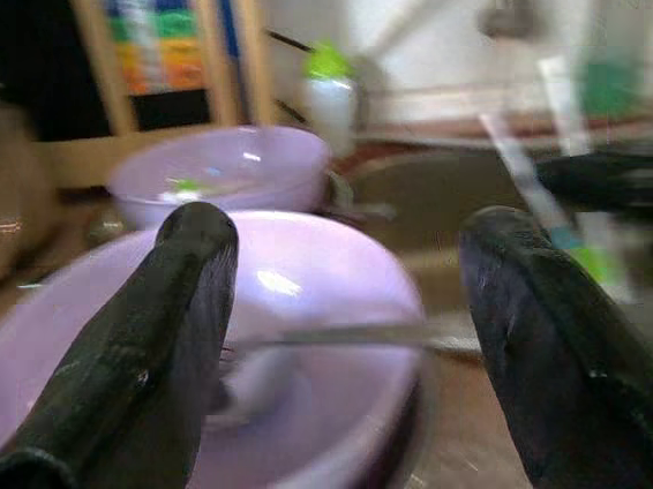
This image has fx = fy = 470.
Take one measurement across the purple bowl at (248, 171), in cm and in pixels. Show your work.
Actual span ~ 14.3 cm
Endpoints: (107, 186), (326, 163)
Span in the image = sqrt((326 - 107)**2 + (186 - 163)**2) = 220 px
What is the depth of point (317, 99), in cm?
45.2
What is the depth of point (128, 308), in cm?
6.5
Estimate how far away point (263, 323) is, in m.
0.212
